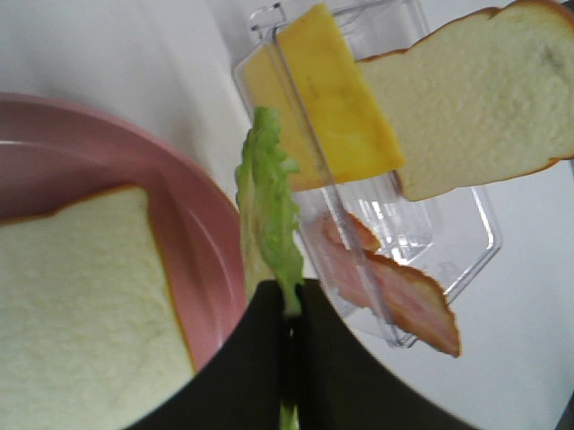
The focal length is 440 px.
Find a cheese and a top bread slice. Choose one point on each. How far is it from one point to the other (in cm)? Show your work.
Cheese: pixel (353, 132), depth ~ 20.6 cm
Top bread slice: pixel (475, 100), depth ~ 27.1 cm
Gap in the image plane ~ 8.8 cm
Depth gap = 27.1 - 20.6 = 6.5 cm
Total distance = sqrt(gap in the image plane**2 + depth gap**2) = sqrt(8.8**2 + 6.5**2) = 10.9 cm
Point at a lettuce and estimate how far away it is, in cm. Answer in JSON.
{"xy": [278, 248], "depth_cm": 10.9}
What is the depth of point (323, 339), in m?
0.086
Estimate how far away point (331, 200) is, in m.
0.238
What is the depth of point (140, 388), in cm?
18.4
